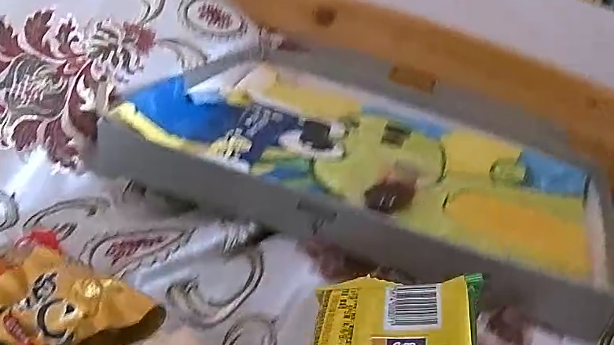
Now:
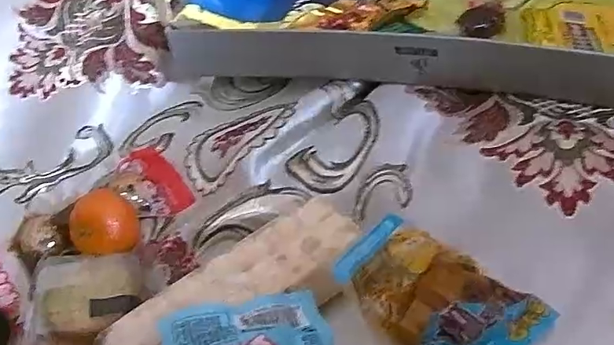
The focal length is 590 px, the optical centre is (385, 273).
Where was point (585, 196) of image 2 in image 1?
out of view
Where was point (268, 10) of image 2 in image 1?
[198, 130]
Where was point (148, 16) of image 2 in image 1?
[87, 102]
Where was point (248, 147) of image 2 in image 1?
[138, 262]
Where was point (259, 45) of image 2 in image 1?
[175, 165]
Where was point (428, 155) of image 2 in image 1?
[300, 314]
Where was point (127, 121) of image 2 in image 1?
[38, 199]
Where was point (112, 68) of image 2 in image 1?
[39, 142]
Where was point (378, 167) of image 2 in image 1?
[251, 315]
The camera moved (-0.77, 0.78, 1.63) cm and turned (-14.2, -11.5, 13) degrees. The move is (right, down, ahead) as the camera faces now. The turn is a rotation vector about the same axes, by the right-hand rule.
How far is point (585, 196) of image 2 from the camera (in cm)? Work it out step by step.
Match in image 1: out of view, so can't triangulate
Depth by eye ≈ 26.8 cm
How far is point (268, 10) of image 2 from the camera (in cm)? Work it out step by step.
Match in image 1: (198, 130)
Lens distortion: too large to triangulate
Depth by eye ≈ 40.8 cm
